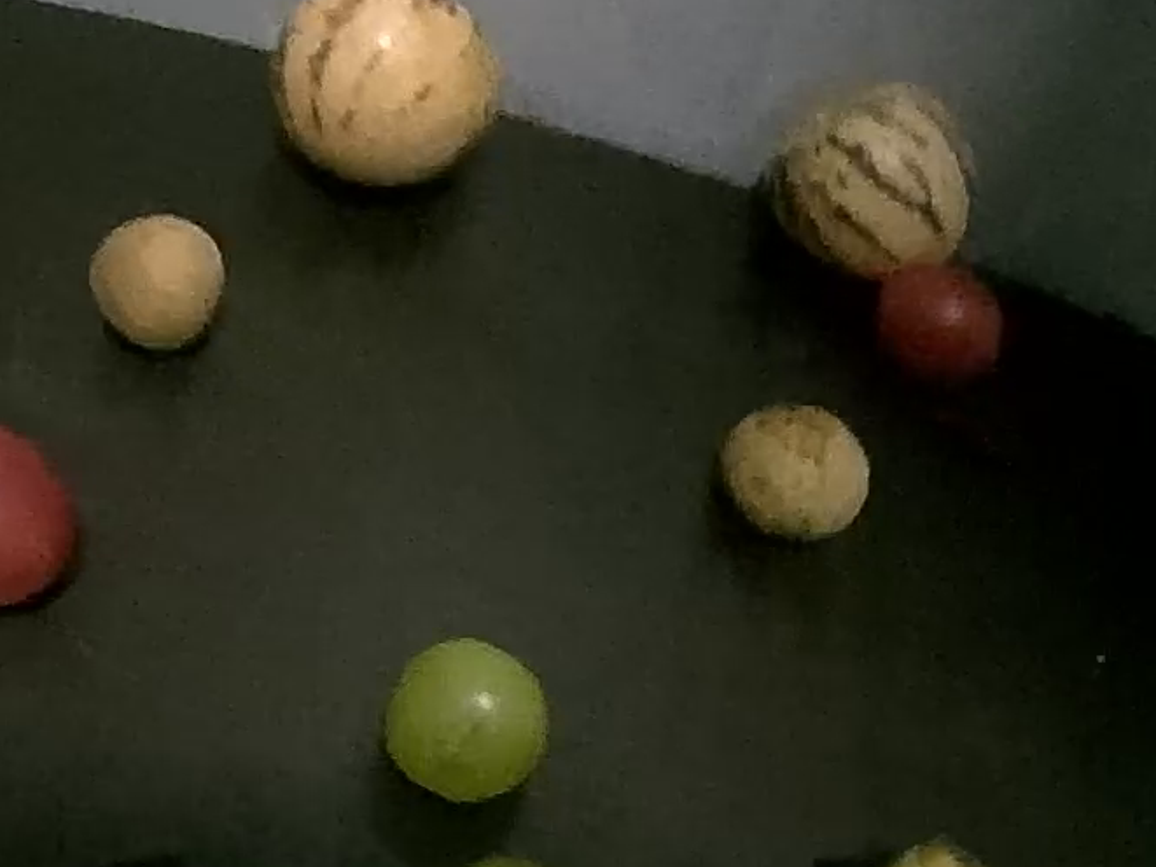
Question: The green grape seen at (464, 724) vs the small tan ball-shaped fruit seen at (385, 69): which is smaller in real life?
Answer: green grape

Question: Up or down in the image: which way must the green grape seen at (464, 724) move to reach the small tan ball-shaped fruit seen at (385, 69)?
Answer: up

